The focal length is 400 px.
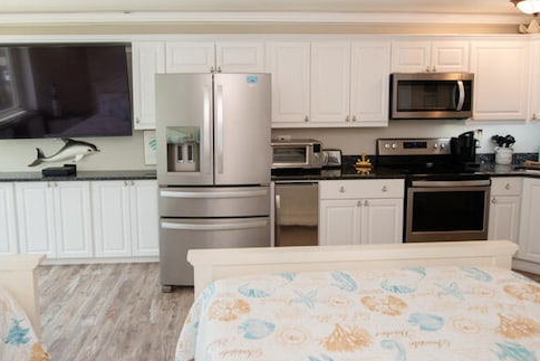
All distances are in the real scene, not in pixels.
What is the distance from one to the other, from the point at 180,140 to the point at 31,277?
1.72 m

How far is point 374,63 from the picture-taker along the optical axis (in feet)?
12.7

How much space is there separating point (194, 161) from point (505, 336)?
263 centimetres

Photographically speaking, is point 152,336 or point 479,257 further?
point 152,336

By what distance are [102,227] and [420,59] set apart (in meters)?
3.54

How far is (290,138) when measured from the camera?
4151mm

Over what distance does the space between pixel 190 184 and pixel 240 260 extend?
165 centimetres

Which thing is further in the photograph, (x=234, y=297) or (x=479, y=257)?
(x=479, y=257)

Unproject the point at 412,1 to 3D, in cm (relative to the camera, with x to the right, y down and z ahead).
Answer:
(133, -167, 365)

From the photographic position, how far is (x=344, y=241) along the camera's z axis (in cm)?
369

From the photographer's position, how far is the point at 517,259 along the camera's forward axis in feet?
12.5

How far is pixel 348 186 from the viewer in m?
3.62

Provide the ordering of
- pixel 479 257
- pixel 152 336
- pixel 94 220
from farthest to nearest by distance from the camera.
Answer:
1. pixel 94 220
2. pixel 152 336
3. pixel 479 257

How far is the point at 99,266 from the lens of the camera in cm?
393

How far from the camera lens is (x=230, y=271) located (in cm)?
184

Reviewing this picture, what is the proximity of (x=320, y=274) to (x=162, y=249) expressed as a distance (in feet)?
6.72

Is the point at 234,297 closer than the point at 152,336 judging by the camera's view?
Yes

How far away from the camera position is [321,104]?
391cm

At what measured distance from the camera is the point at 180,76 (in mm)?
3232

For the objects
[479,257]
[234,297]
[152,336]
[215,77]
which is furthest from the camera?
[215,77]

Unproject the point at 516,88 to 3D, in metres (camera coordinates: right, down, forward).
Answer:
(2.47, -0.92, 3.94)

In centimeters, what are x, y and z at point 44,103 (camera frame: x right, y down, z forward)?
(-222, -76, 390)

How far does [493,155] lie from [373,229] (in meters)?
1.75
